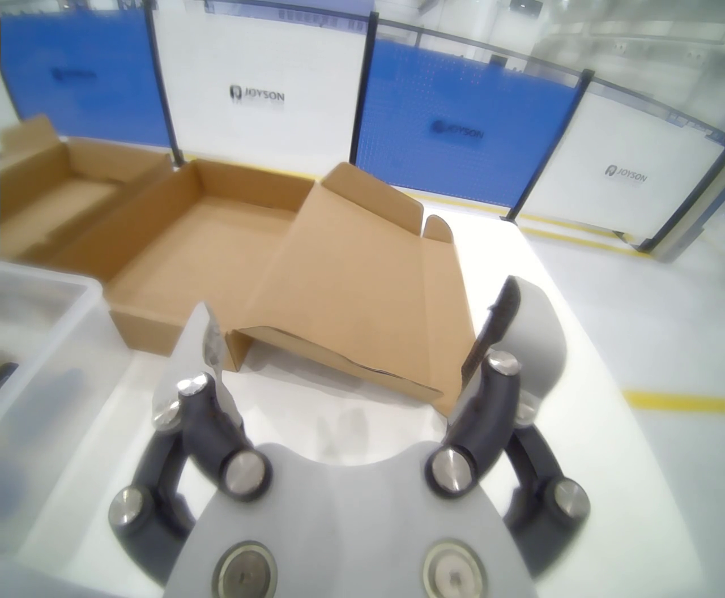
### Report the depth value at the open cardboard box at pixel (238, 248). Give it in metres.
0.406

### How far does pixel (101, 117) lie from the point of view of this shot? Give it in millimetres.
2132

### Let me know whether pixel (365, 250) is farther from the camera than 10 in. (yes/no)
yes

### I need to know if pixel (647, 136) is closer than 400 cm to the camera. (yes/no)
yes

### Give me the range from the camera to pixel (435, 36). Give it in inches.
67.0

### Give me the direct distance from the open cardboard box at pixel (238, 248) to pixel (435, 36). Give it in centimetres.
215.8

